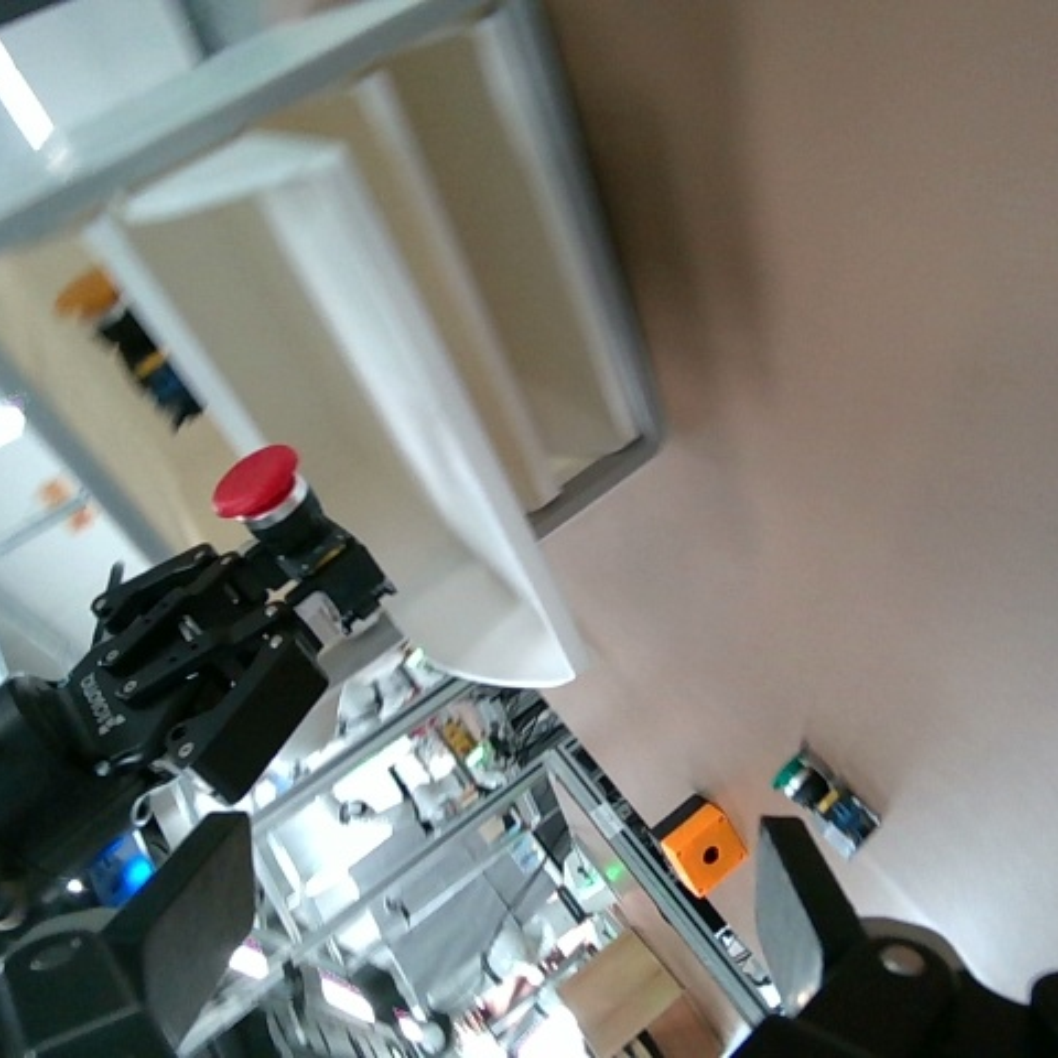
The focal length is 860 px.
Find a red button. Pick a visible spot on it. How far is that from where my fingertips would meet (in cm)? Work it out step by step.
Where the fingertips would meet: pixel (504, 861), depth: about 16.4 cm
Red button: pixel (258, 483), depth: about 37.2 cm
Forward = object depth - fingertip depth = 37.2 - 16.4 = 20.8 cm
Right of the fingertips: about -12.0 cm
Down from the fingertips: about -8.6 cm
Total distance = sqrt(forward^2 + right^2 + down^2) = sqrt(20.8^2 + (-12.0)^2 + (-8.6)^2) = 25.5 cm
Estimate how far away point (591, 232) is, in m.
0.45
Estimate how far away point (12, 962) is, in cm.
10.5
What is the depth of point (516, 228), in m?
0.49
